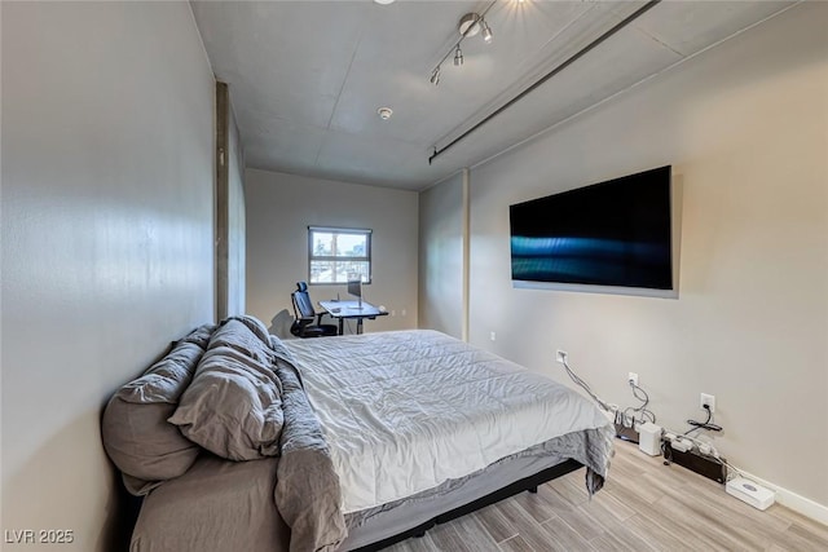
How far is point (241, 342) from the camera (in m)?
1.664
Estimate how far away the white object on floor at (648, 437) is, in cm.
232.6
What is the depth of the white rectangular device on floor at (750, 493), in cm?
185.2
